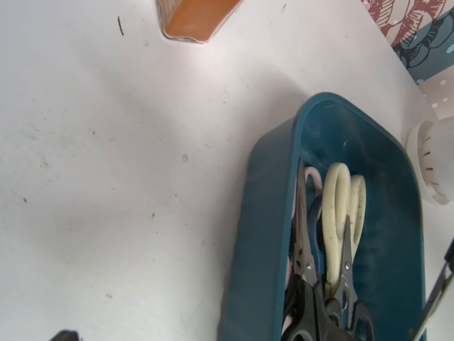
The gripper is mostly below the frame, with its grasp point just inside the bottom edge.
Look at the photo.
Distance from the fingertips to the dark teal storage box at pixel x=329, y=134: 0.202 metres.
